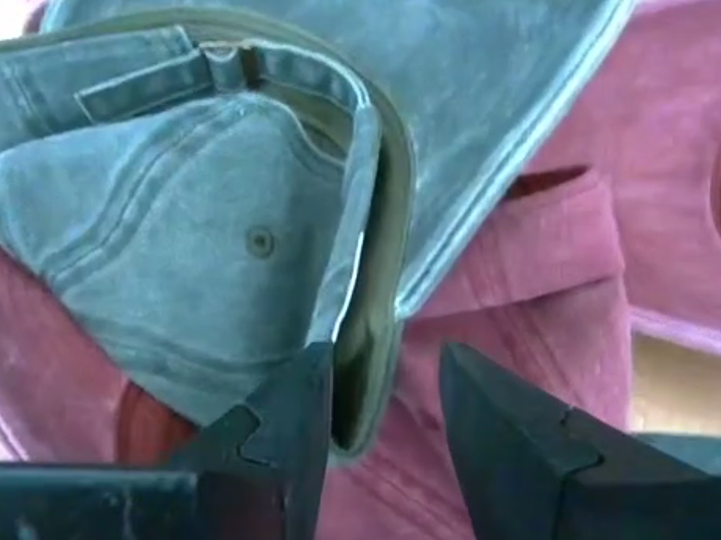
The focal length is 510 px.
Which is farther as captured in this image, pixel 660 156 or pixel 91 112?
pixel 660 156

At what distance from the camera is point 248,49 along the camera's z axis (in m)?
0.174

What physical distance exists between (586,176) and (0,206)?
0.577 ft

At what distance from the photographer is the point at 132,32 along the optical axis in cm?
17.1

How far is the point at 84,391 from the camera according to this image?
142 mm

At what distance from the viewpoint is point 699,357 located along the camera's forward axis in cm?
18.6

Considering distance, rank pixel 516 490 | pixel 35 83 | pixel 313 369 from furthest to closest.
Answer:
pixel 35 83 > pixel 313 369 > pixel 516 490

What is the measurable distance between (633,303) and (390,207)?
89 mm

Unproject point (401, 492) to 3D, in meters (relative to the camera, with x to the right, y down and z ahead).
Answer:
(0.012, 0.069, 0.157)

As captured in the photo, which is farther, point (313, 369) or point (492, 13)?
point (492, 13)

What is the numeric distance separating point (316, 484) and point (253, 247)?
74mm

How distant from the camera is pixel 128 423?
14.3cm

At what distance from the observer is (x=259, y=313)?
145mm

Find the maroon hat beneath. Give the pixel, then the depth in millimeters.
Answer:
[509, 259], 149 millimeters

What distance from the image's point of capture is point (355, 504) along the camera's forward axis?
0.156 m

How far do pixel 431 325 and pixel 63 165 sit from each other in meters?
0.125

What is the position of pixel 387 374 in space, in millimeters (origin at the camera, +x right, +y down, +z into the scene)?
(6, 24, 118)

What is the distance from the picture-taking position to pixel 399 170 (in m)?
0.143
